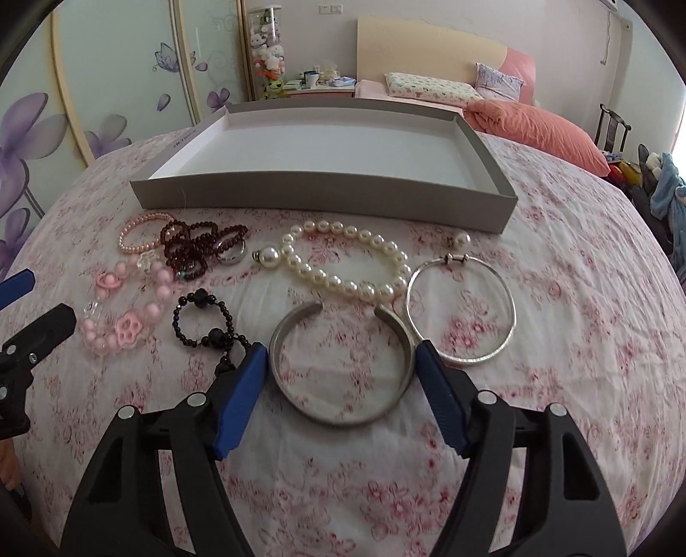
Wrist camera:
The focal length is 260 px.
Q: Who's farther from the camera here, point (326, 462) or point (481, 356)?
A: point (481, 356)
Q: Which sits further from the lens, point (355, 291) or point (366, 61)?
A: point (366, 61)
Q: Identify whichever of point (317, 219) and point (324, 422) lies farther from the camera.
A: point (317, 219)
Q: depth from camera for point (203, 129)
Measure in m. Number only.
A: 0.270
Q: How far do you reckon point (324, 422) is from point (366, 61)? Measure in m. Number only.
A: 2.195
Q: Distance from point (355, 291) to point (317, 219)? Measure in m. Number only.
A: 0.070
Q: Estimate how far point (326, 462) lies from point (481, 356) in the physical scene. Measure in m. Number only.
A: 0.093
